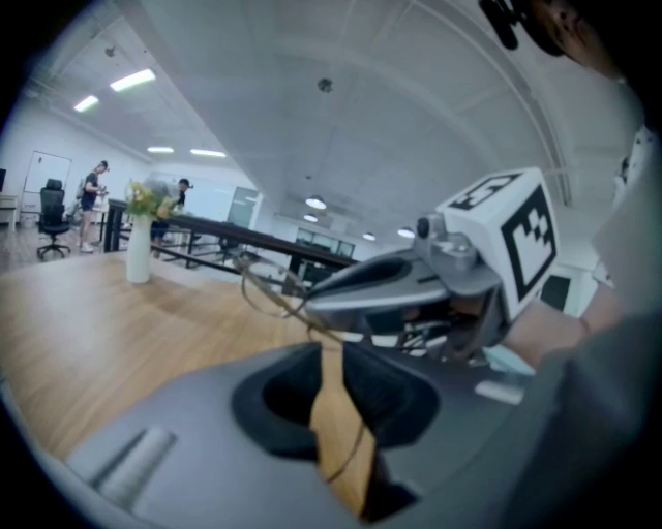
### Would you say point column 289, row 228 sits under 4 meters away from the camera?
No

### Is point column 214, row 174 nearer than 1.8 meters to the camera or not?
No

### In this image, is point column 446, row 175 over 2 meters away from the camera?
Yes

